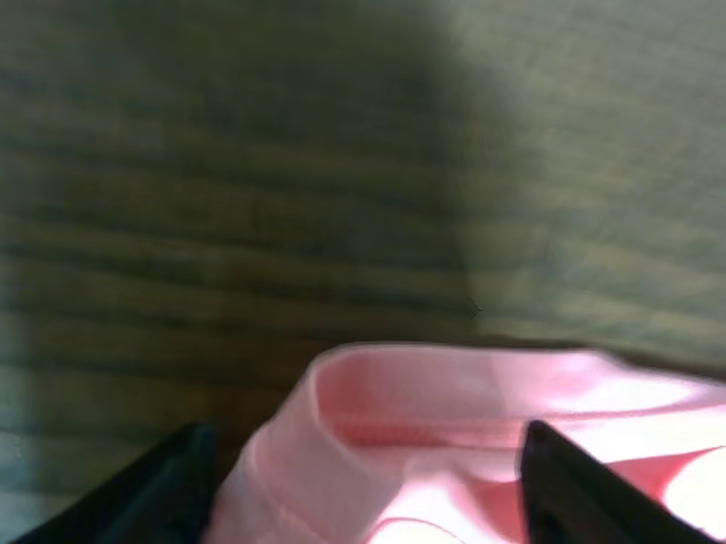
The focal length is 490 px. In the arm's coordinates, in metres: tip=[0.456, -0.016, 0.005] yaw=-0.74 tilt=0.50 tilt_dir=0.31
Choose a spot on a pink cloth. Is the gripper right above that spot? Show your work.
Pink cloth: at (406, 417)
Where the gripper would land: (350, 442)
Error right in the picture ~ 0.012 m
Error up in the picture ~ 0.003 m
Picture right, in the arm's axes = (cos(yaw), sin(yaw)) = (cos(-0.74), sin(-0.74)) = (0.738, -0.674)
Picture up, in the arm's axes = (-sin(yaw), cos(yaw)) = (0.674, 0.738)
Move = error right * picture right + error up * picture up = 0.012 * (0.738, -0.674) + 0.003 * (0.674, 0.738) = (0.011, -0.006) m
Target = tip + move = (0.456, -0.016) + (0.011, -0.006) = (0.467, -0.022) m
Length of the move = sqrt(0.011**2 + (-0.006)**2) = 0.013 m
Lined up (within 0.02 m)? 0.013 < 0.02, so yes
